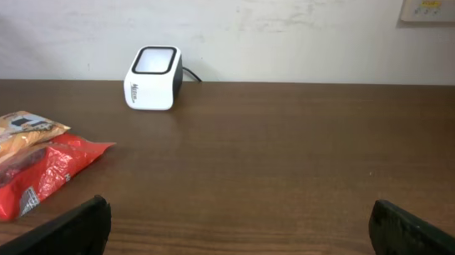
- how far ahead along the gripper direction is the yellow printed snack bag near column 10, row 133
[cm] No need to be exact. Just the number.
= 24
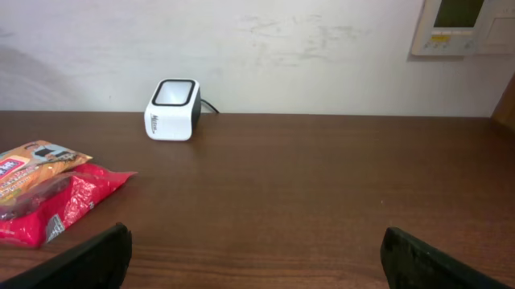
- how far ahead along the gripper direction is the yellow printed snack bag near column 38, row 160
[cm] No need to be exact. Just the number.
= 25
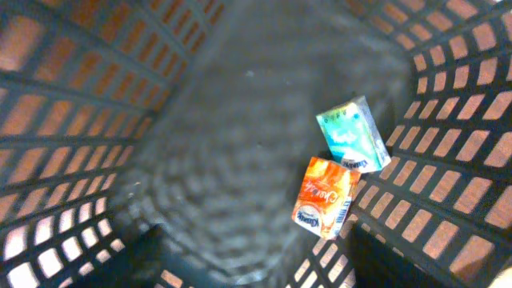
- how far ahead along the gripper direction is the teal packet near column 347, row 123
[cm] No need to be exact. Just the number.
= 18
